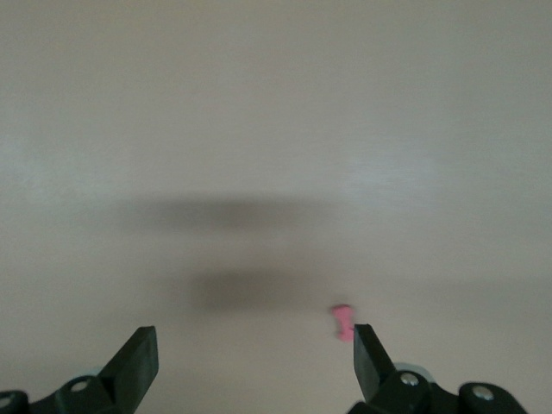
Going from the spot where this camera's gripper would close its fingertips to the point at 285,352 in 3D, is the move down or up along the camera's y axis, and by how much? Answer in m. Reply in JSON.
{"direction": "down", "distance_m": 0.072}

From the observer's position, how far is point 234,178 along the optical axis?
0.301 m

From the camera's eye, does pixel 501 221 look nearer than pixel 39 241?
Yes

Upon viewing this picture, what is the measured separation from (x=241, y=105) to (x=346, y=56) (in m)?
0.101

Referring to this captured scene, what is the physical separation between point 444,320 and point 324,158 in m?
0.176

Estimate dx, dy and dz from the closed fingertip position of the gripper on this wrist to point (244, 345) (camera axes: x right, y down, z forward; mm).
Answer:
(-20, 67, 143)

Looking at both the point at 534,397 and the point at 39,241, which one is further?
the point at 39,241

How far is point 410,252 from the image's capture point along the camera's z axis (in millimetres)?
289

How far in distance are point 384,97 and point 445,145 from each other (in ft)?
0.218

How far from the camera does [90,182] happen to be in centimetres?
31.4

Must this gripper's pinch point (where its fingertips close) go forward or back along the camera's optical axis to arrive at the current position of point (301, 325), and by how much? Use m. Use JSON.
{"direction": "forward", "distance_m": 0.137}

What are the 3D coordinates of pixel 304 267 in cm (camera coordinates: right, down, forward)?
(2.4, 5.3, 29.8)

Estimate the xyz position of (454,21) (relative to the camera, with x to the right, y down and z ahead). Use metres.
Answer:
(0.148, -0.156, 0.277)

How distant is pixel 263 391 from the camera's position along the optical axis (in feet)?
1.008

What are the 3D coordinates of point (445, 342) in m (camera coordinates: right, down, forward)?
(0.147, 0.118, 0.290)

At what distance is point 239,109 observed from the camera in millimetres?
297

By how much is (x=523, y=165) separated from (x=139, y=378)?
0.316 m

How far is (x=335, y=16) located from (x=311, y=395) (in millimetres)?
337

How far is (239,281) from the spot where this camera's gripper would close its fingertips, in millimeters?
143

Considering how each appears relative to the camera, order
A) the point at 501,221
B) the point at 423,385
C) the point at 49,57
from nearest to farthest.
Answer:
the point at 423,385 < the point at 501,221 < the point at 49,57

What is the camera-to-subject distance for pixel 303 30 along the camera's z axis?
0.289 meters

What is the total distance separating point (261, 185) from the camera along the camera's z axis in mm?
299

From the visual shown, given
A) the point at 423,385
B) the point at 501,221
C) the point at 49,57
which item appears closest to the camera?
the point at 423,385

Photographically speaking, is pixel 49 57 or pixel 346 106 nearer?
pixel 346 106

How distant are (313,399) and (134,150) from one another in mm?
282

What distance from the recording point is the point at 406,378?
0.338ft

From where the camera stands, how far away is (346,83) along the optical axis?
0.288 metres
